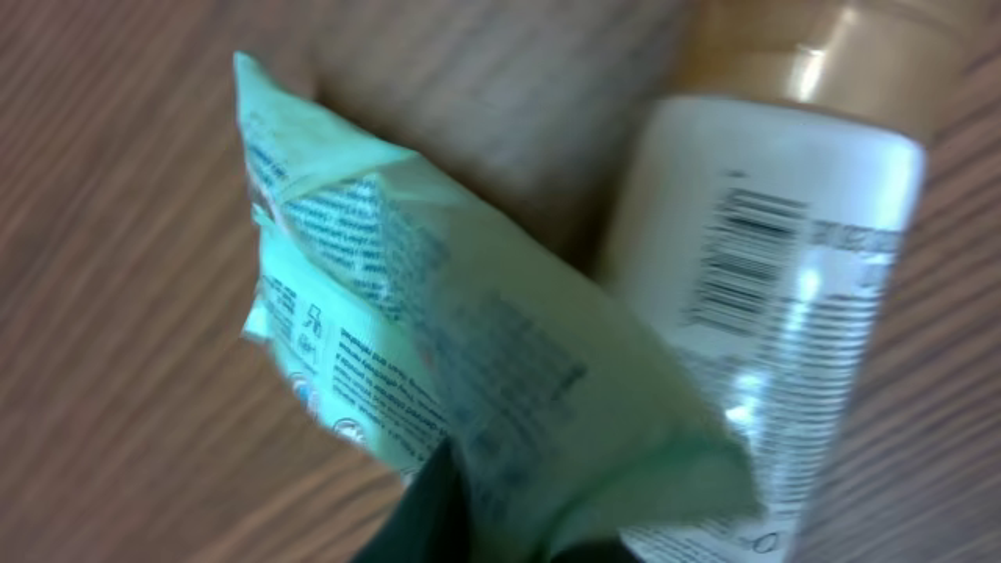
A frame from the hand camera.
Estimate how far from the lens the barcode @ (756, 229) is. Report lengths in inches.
3.6 inches
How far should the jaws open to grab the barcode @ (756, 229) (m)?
0.014 meters
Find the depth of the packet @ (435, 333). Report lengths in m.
0.089 meters
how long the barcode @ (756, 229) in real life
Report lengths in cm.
2.5 centimeters
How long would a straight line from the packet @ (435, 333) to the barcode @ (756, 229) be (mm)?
61 millimeters
